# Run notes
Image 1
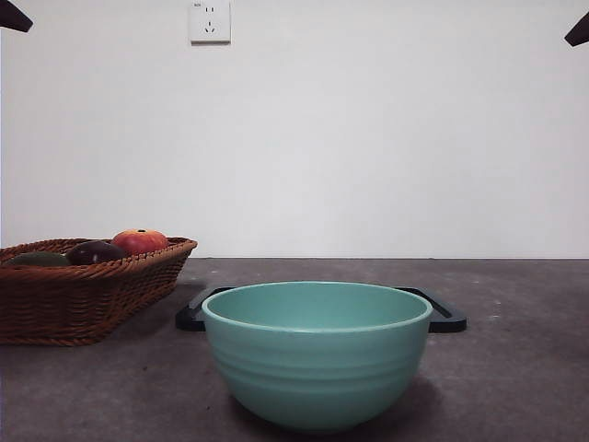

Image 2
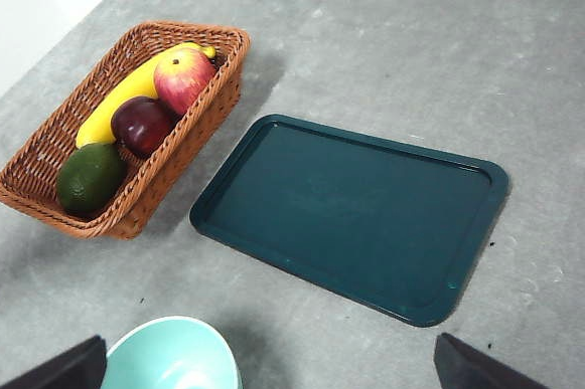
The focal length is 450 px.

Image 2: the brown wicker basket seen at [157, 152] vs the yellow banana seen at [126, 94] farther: The yellow banana
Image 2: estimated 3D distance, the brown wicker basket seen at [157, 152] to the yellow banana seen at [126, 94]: 14.3 cm
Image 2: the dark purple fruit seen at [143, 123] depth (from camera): 48.4 cm
